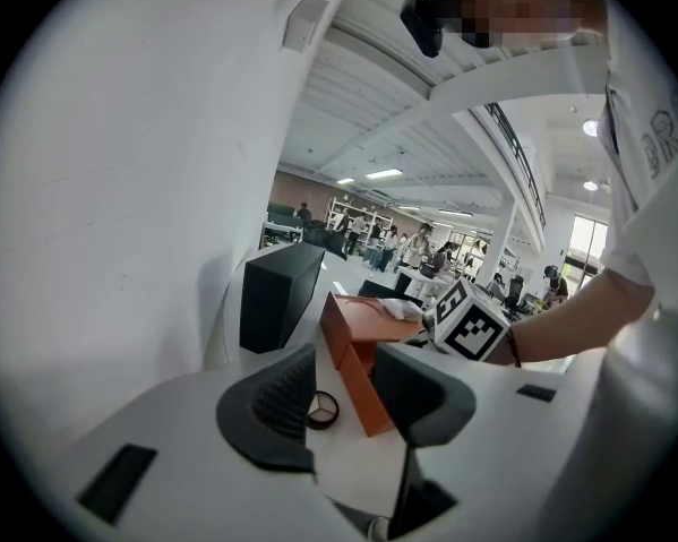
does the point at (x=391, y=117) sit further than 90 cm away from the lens yes
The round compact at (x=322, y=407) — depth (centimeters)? roughly 18.3 cm
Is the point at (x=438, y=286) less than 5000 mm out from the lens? yes
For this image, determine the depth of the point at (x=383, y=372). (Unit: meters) roughly 0.086 m
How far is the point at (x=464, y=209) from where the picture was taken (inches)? roughly 144.2 in
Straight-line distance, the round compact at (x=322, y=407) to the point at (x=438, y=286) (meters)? roughly 3.223 m
